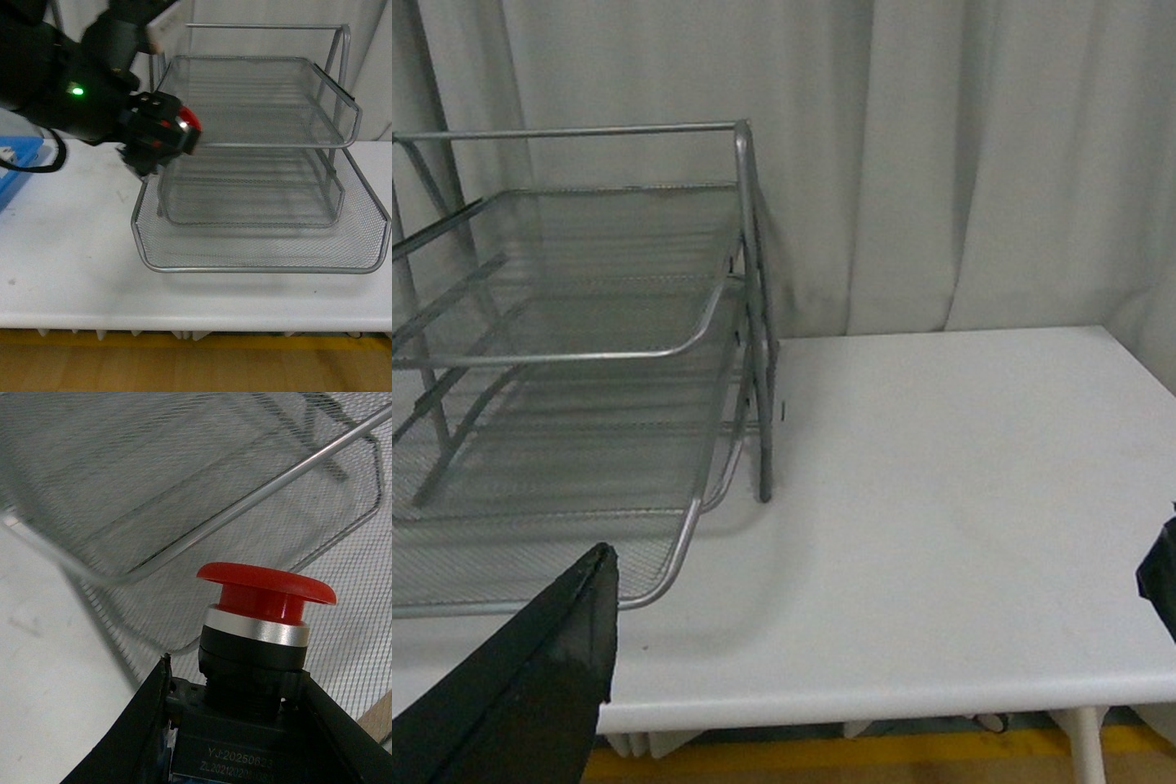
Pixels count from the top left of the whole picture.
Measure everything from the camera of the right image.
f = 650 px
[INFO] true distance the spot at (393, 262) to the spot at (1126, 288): 72.9 centimetres.
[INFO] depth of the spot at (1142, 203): 67.9 centimetres.
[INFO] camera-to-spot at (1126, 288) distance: 73.7 centimetres.
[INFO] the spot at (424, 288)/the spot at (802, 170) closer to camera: The spot at (424, 288).
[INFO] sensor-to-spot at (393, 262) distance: 49.0 centimetres.
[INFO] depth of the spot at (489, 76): 60.7 centimetres.
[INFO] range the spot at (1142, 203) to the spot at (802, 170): 36.5 centimetres.
